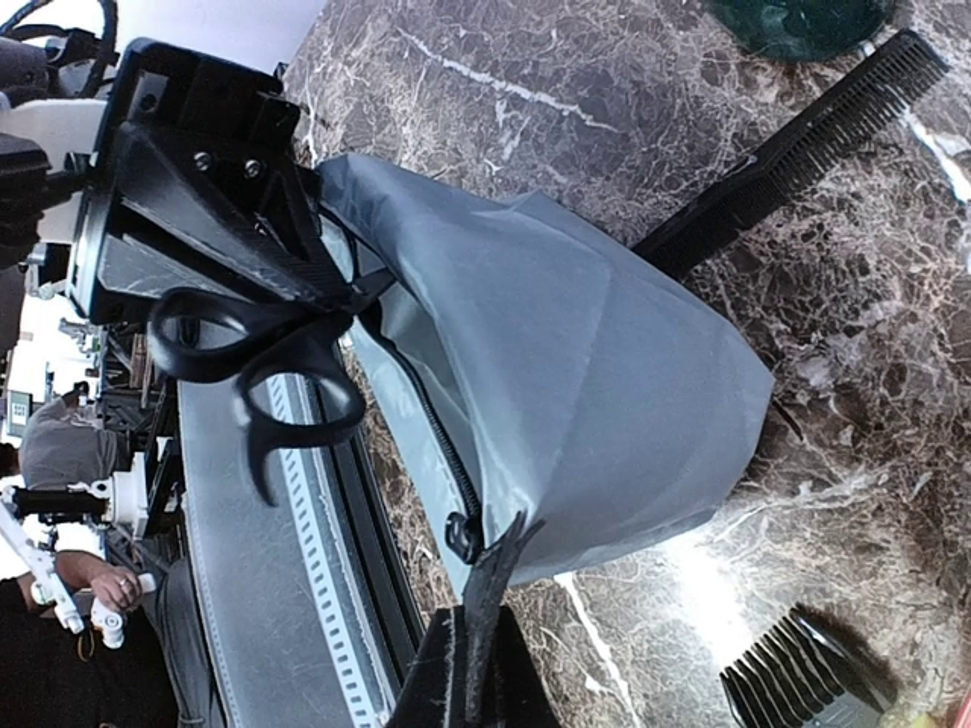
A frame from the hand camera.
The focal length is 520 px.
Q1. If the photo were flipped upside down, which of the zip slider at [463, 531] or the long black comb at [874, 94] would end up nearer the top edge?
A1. the zip slider

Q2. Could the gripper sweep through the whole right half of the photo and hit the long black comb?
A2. yes

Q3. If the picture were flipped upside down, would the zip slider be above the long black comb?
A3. yes

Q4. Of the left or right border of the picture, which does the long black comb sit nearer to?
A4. right

